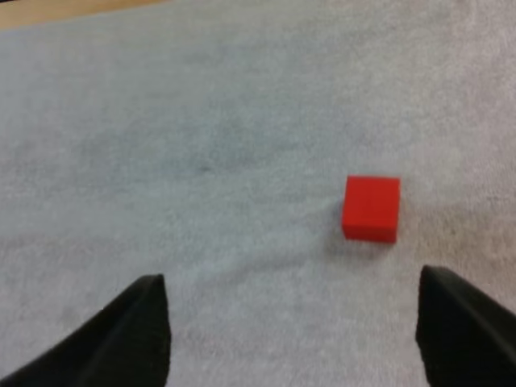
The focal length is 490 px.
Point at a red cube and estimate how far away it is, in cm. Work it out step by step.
Location: (371, 208)
Endpoints: (342, 207), (399, 211)
Size in pixels = sqrt((399 - 342)^2 + (211 - 207)^2) = 57 px
Actual size: about 4.1 cm
Depth = focal length * actual size / size in pixels = 490 * 4.1 / 57 = 35.2 cm
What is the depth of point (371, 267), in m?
0.385
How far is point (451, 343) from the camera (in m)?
0.098
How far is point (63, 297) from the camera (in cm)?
43.2
